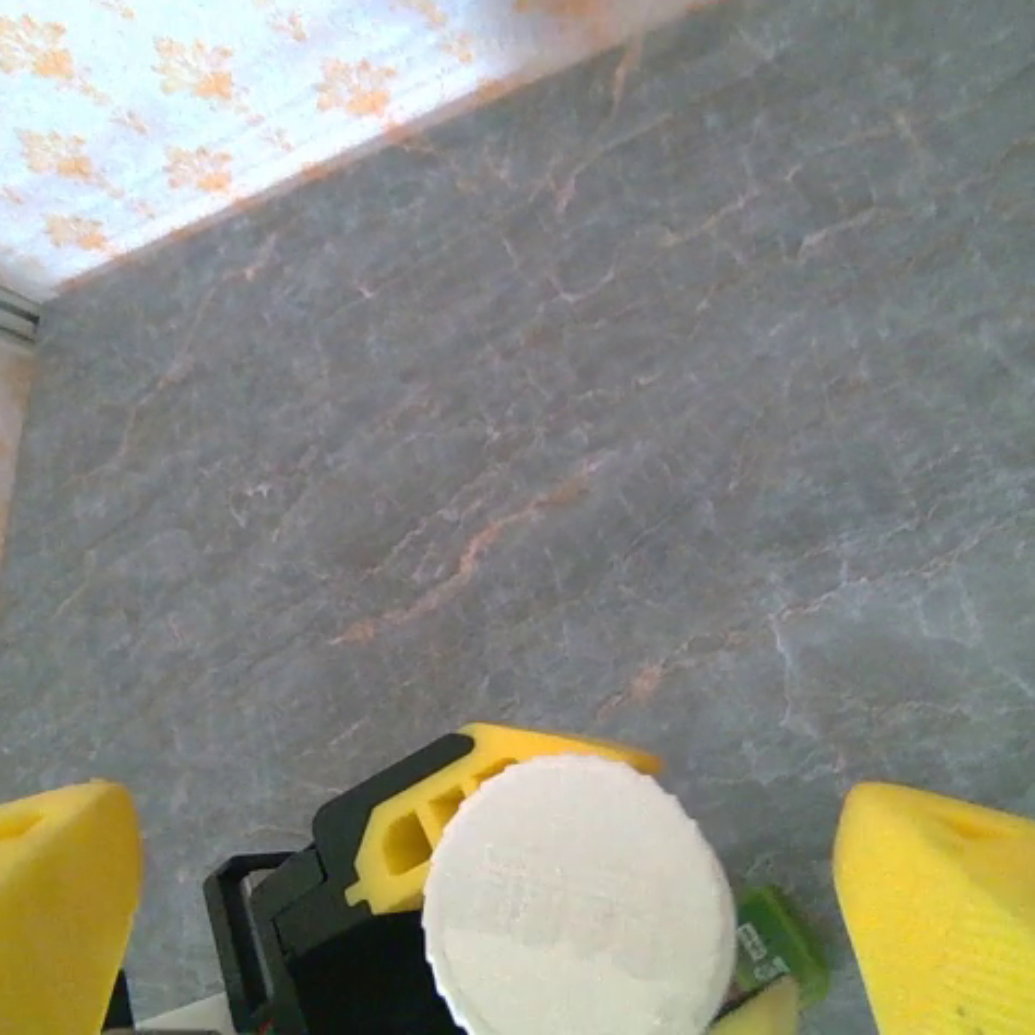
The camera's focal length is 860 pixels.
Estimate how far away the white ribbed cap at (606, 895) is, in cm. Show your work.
Actual size: about 4.2 cm
Endpoints: (426, 895), (730, 895)
Size in the image = 730 - 426 = 304 px
Distance from the camera = focal length * actual size / size in the image = 860 * 4.2 / 304 = 11.9 cm
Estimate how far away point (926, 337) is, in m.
0.345
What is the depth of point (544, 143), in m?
0.478
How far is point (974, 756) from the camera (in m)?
0.303
